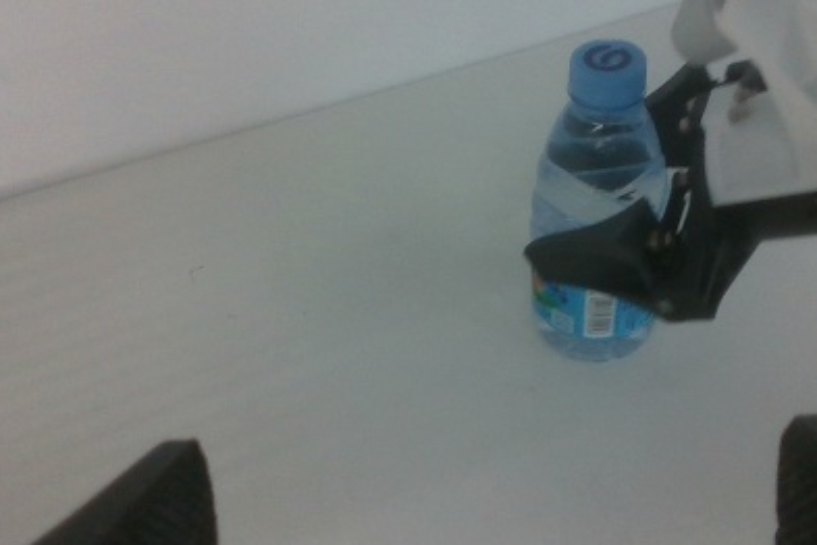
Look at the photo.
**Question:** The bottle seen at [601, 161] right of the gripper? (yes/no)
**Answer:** Yes.

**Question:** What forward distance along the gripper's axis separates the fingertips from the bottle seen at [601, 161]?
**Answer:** 0.283 metres.

